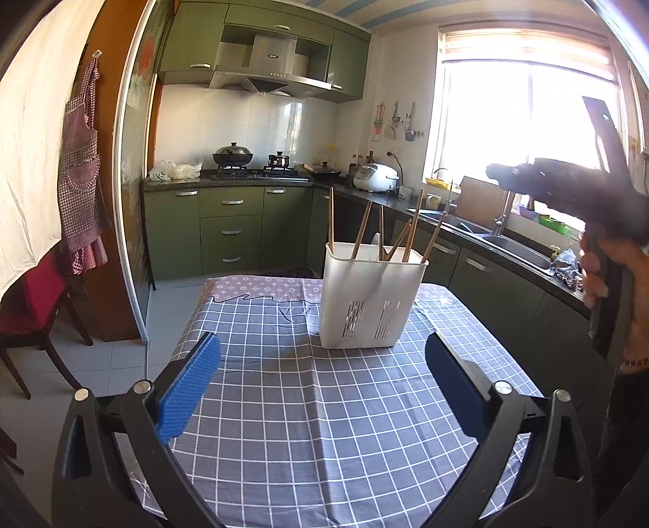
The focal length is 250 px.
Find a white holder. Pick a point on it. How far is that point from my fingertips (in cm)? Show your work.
Where the fingertips would meet: at (322, 331), depth ≈ 13.1 cm
White holder: at (371, 300), depth ≈ 34.4 cm
Forward = object depth − fingertip depth = 34.4 − 13.1 = 21.3 cm
Right of the fingertips ≈ 6.9 cm
Down from the fingertips ≈ 1.4 cm
Straight-line distance = √(forward² + right² + down²) = √(21.3² + 6.9² + 1.4²) = 22.4 cm
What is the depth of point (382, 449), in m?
0.224
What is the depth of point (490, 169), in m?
0.182
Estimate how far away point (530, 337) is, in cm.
64.1
